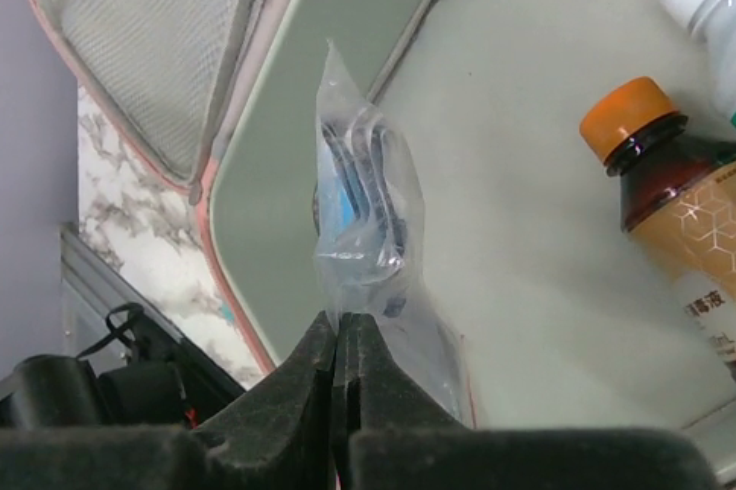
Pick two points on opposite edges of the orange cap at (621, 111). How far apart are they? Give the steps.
Actual size ≈ 1.5 cm
Edge pixels: (609, 93), (636, 132)
Size in the image = √((636 − 609)² + (132 − 93)²) = 47 px
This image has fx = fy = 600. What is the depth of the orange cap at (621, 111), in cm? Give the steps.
Depth = focal length × actual size ÷ size in the image = 600 × 1.5 ÷ 47 = 19.1 cm
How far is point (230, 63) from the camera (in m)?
0.264
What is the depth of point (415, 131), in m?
0.293
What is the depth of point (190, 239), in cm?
48.5
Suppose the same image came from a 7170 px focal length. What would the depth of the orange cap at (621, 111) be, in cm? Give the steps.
Depth = focal length × actual size ÷ size in the image = 7170 × 1.5 ÷ 47 = 228.8 cm
